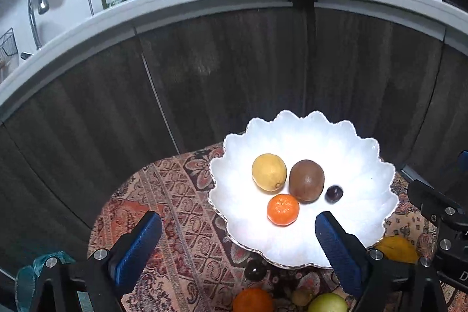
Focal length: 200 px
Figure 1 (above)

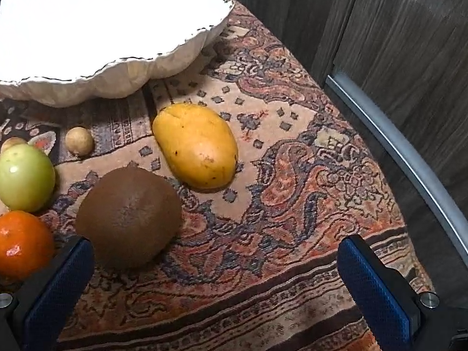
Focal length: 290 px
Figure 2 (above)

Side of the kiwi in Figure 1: right.
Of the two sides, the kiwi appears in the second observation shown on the left.
